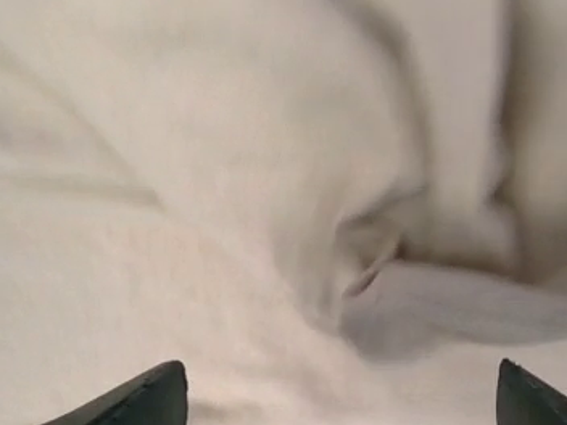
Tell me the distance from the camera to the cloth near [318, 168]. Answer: 0.200 m
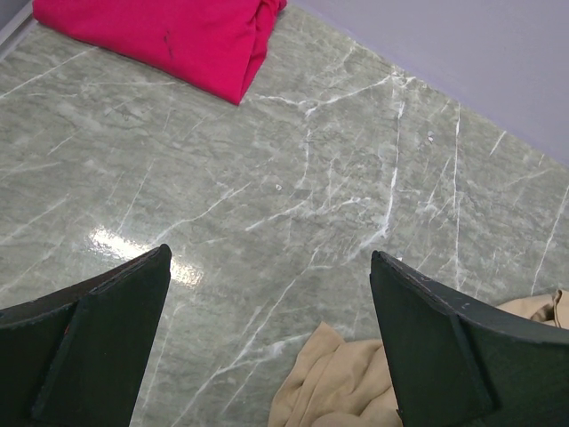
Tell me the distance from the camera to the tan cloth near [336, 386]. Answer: 0.350 m
